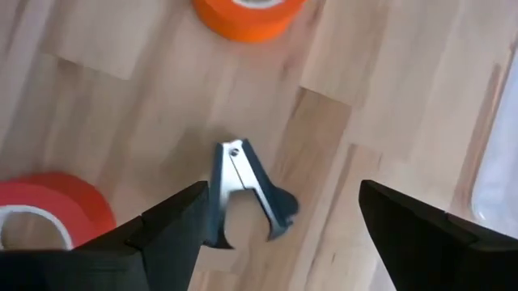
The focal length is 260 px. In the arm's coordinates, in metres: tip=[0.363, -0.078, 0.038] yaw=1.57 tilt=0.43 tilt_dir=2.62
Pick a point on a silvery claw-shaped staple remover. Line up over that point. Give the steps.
Silvery claw-shaped staple remover: at (236, 172)
Spot straight below the gripper: (270, 182)
Gap right in the image ≈ -0.017 m
Gap up in the image ≈ 0.005 m
Image right, in the arm's axes = (cos(yaw), sin(yaw)) = (cos(1.57), sin(1.57)) = (0.001, 1.000)
Image up, in the arm's axes = (-sin(yaw), cos(yaw)) = (-1.000, 0.001)
Move = gap right · image right + gap up · image up = -0.017 · (0.001, 1.000) + 0.005 · (-1.000, 0.001) = (-0.005, -0.017) m
Target = tip + move = (0.363, -0.078) + (-0.005, -0.017) = (0.358, -0.095) m
Length of the move = √((-0.005)² + (-0.017)²) = 0.018 m
Already lined up (within 0.02 m)? 0.018 < 0.02, so yes
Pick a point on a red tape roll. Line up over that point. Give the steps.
Red tape roll: at (44, 212)
Spot straight below the gripper: (270, 182)
Gap right in the image ≈ -0.101 m
Gap up in the image ≈ -0.009 m
Image right, in the arm's axes = (cos(yaw), sin(yaw)) = (cos(1.57), sin(1.57)) = (0.001, 1.000)
Image up, in the arm's axes = (-sin(yaw), cos(yaw)) = (-1.000, 0.001)
Move = gap right · image right + gap up · image up = -0.101 · (0.001, 1.000) + (-0.009) · (-1.000, 0.001) = (0.009, -0.101) m
Target = tip + move = (0.363, -0.078) + (0.009, -0.101) = (0.372, -0.179) m
Length of the move = √(0.009² + (-0.101)²) = 0.101 m
Already lined up (within 0.02 m)? 0.101 ≥ 0.02, so no
